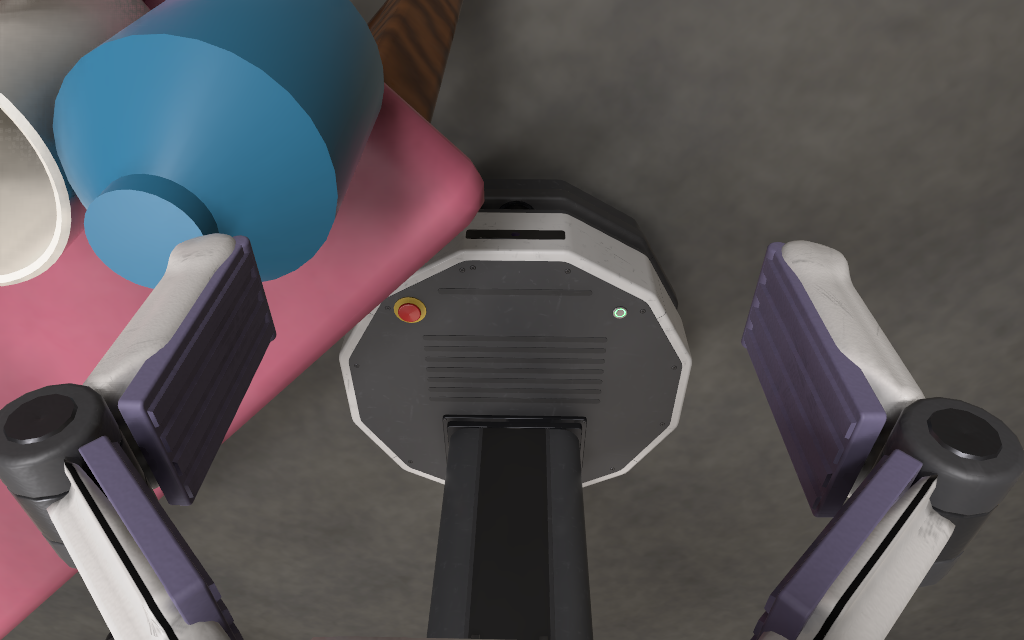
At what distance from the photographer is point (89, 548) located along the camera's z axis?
0.085m

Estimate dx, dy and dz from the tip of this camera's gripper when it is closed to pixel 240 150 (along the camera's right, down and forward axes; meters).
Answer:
(-0.070, -0.038, 0.042)

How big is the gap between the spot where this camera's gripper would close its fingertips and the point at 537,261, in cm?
81.1

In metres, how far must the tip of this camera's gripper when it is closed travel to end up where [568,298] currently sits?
0.850

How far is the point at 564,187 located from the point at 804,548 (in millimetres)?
1297

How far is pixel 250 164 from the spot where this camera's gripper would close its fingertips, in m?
0.088

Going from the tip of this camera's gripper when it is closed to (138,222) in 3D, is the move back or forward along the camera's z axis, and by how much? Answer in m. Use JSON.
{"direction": "forward", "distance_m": 0.033}

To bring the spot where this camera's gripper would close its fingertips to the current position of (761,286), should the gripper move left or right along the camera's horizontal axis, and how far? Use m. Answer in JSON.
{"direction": "right", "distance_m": 0.048}

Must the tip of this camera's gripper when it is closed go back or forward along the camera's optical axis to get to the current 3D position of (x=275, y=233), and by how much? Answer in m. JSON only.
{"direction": "forward", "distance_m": 0.059}

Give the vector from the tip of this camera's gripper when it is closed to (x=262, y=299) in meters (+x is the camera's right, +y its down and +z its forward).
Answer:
(-0.048, 0.002, -0.001)

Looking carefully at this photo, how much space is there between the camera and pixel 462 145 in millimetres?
1108

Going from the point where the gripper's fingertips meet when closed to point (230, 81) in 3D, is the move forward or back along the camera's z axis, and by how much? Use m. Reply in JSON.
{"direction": "forward", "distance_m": 0.041}

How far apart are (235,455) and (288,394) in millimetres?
268

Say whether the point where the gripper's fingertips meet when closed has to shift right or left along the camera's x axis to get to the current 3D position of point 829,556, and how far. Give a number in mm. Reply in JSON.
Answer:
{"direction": "right", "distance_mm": 37}

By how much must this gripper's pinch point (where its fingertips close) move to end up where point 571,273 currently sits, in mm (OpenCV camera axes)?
(84, -58, 818)

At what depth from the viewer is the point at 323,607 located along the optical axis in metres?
2.068

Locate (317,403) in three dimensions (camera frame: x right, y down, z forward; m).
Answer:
(-0.425, 0.183, 1.500)

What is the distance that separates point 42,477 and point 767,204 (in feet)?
3.955

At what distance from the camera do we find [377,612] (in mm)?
2082

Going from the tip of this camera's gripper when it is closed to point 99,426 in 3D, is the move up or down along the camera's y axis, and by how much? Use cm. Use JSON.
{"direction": "down", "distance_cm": 2.1}
